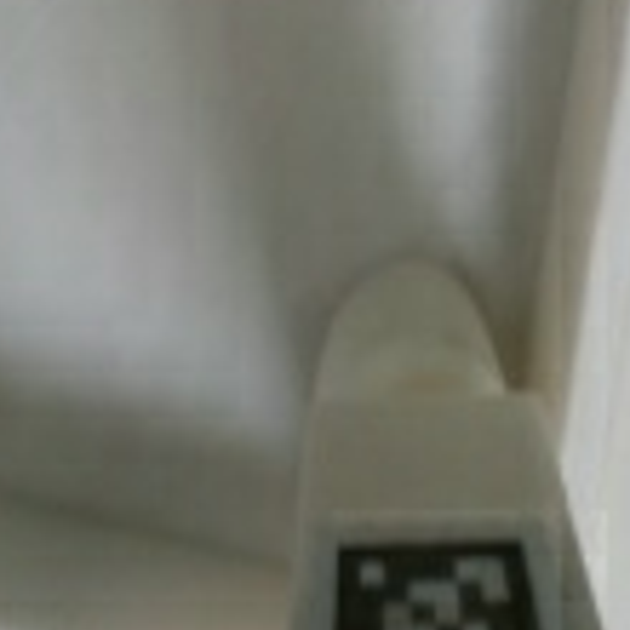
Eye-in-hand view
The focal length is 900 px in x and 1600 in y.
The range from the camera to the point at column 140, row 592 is 5.9 in.
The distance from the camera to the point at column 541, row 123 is 5.7 in.
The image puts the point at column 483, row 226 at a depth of 5.8 in.
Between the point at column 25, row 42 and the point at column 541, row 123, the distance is 3.2 in.
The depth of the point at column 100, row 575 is 5.9 in.
